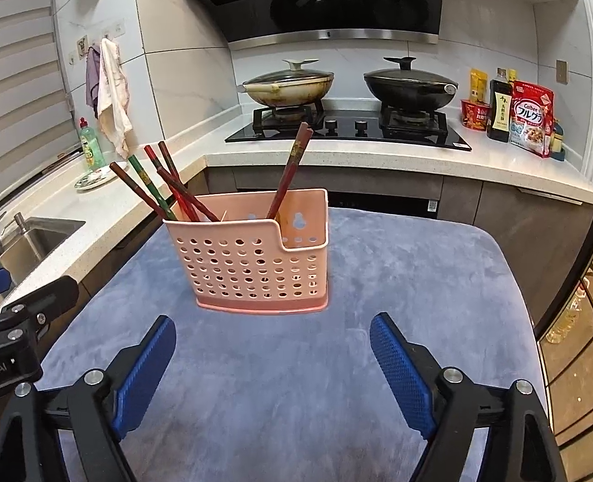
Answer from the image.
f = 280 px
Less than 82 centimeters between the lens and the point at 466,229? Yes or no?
yes

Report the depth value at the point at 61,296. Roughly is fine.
10 centimeters

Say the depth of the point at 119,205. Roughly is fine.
55 centimeters

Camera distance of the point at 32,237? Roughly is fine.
56 centimeters

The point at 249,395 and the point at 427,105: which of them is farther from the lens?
the point at 427,105

